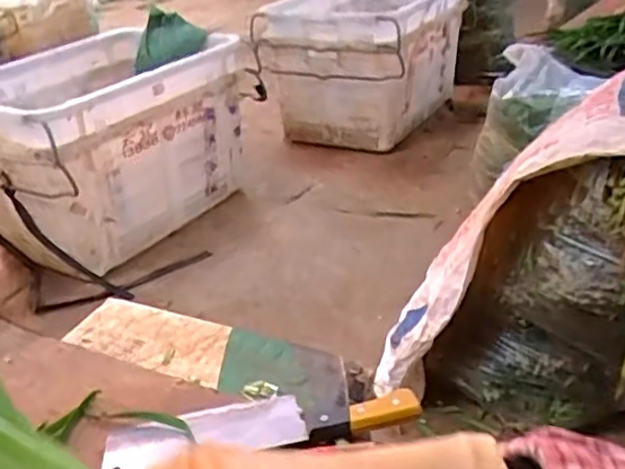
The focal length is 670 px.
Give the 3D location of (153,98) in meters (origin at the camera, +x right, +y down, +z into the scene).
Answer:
(-0.358, -0.307, 1.520)

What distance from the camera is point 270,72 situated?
202.2cm

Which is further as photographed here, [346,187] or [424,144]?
[424,144]

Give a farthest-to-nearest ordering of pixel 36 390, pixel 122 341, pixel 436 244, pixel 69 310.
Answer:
pixel 436 244
pixel 69 310
pixel 122 341
pixel 36 390

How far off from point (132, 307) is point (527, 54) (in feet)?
3.41

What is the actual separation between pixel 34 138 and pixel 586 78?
1114 mm

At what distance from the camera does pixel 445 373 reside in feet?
3.64

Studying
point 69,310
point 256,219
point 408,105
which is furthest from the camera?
point 408,105

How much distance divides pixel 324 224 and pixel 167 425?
1080 millimetres

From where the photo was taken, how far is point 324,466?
24.3 cm

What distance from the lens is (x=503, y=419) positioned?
1050 millimetres

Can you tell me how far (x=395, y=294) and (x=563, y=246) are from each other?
56.6cm

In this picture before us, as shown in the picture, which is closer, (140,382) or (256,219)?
(140,382)

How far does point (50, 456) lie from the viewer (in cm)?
23.9

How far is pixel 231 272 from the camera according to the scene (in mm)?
1518

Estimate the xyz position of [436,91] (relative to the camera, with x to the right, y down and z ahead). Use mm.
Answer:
(390, -450, 2152)

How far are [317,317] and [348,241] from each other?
248 mm

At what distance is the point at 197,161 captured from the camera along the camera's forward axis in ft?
5.49

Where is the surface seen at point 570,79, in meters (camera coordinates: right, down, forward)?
(0.517, -0.311, 1.375)

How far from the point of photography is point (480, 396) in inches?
41.59

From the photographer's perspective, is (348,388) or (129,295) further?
(129,295)

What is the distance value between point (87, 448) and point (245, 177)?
130.9 centimetres

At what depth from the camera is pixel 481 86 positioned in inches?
93.70
